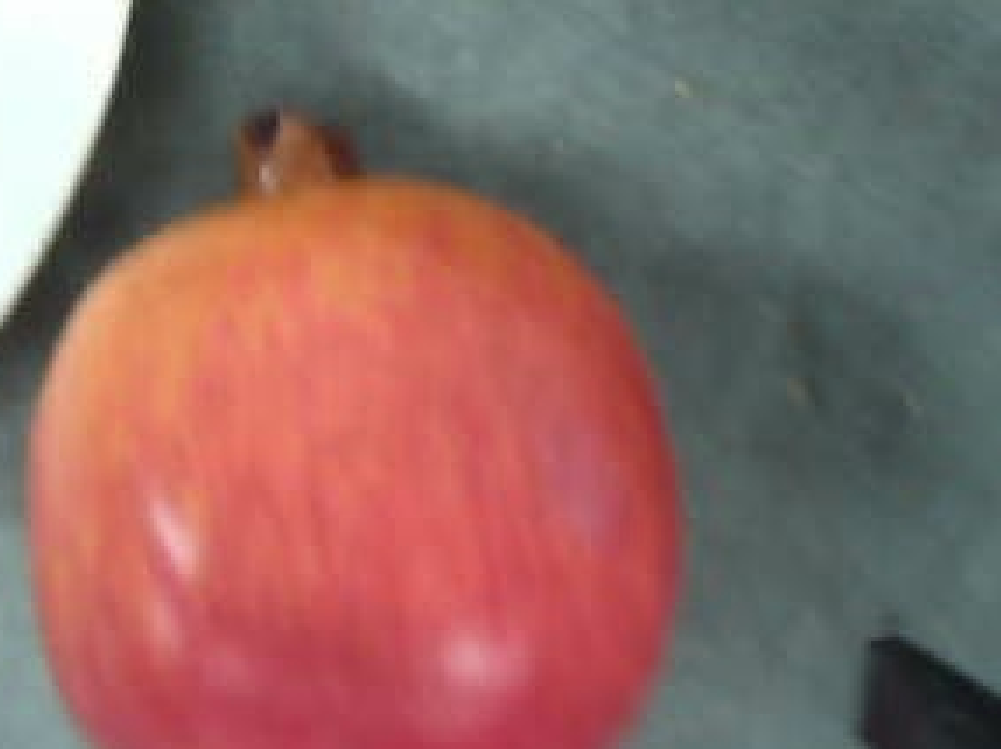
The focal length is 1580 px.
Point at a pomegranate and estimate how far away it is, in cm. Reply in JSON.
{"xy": [358, 505], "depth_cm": 15.2}
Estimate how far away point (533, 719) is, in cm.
15.5
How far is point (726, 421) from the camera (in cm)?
22.3
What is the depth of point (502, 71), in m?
0.230
